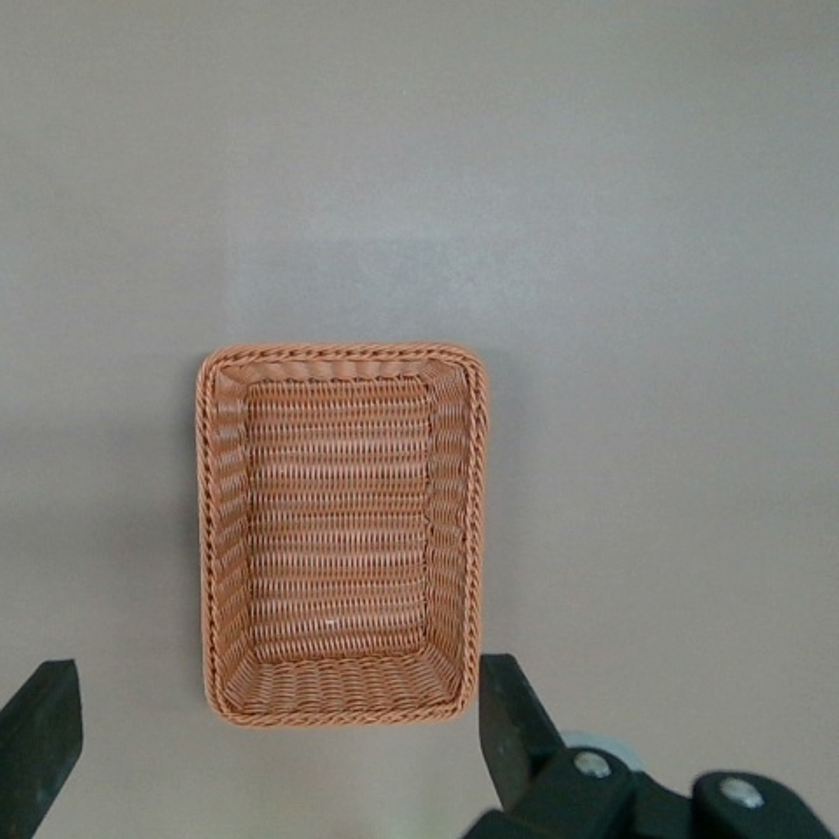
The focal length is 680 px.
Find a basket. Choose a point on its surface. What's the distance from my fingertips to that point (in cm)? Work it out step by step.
Where the fingertips would meet: pixel (281, 668), depth ≈ 16.4 cm
Basket: pixel (343, 450), depth ≈ 62.7 cm
Ahead = object depth - fingertip depth = 62.7 - 16.4 = 46.3 cm
Right of the fingertips ≈ 2.7 cm
Down from the fingertips ≈ -3.4 cm
Total distance = sqrt(ahead^2 + right^2 + down^2) = sqrt(46.3^2 + 2.7^2 + (-3.4)^2) = 46.5 cm
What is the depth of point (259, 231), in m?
0.600
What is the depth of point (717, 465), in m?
0.639
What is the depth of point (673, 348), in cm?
62.3
